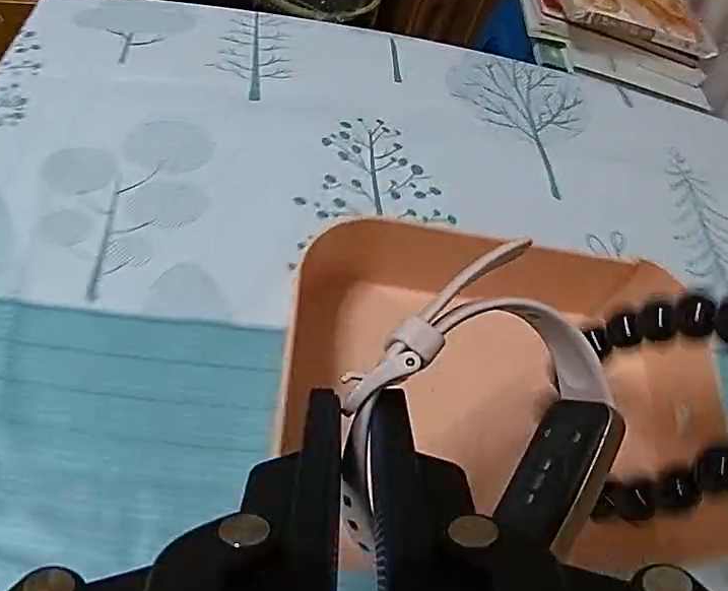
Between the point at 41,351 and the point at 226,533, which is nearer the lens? the point at 226,533
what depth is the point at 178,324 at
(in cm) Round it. 25 centimeters
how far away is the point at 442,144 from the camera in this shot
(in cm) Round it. 33 centimeters
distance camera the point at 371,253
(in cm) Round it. 25 centimeters
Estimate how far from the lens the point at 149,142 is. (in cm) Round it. 29 centimeters
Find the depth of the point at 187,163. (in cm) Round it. 29 centimeters
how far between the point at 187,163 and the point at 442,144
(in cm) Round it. 14 centimeters
